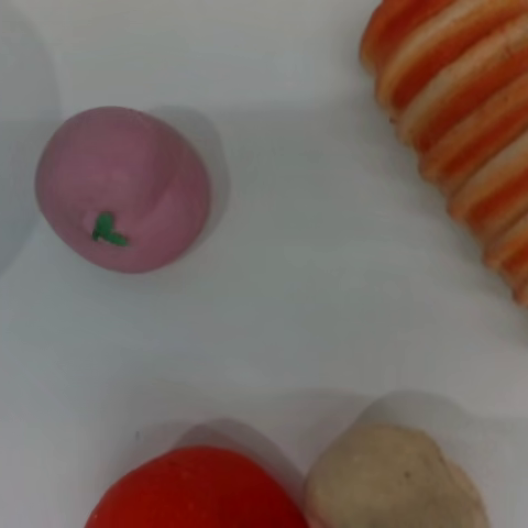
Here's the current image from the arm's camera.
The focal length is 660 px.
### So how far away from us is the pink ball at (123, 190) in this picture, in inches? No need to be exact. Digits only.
9

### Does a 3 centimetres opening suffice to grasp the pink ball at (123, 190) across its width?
No

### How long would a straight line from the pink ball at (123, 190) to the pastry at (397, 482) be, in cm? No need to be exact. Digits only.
13

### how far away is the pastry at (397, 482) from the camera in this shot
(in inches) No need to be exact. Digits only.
8

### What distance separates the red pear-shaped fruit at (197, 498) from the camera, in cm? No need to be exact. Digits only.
21

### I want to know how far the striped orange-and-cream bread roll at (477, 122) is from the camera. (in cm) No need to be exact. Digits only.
20

